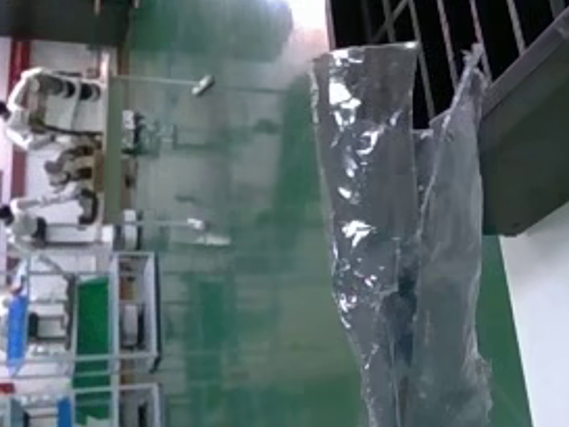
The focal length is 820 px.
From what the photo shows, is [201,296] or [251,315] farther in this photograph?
[201,296]

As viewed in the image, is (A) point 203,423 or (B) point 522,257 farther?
(A) point 203,423

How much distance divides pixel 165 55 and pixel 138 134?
4.104 ft

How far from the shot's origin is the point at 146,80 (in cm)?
749.5

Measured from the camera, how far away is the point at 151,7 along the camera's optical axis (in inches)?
296.25

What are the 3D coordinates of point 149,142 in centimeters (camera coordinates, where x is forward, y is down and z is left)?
(745.8, -64.1, 119.7)

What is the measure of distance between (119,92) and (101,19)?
3.26 meters

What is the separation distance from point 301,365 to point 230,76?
2022 millimetres

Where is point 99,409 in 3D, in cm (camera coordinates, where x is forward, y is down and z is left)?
(641.8, 147.2, 138.5)

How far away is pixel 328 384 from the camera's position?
11.229 ft

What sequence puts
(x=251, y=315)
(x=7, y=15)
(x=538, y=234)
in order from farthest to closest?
(x=7, y=15) > (x=251, y=315) > (x=538, y=234)

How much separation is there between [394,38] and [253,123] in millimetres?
3933

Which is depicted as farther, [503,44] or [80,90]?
[80,90]

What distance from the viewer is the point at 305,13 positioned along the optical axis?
377.6cm

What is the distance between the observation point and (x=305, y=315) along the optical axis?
12.095 feet

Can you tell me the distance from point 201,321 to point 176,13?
2.50 m

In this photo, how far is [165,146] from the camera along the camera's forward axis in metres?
6.75

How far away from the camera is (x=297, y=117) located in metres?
3.87

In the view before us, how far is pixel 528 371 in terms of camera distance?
656 millimetres

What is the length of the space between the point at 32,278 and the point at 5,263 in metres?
0.84

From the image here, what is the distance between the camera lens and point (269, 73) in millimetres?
4273

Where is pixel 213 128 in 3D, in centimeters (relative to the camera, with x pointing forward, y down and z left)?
(533.0, -55.5, 44.7)

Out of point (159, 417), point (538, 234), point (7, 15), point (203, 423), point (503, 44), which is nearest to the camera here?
point (503, 44)
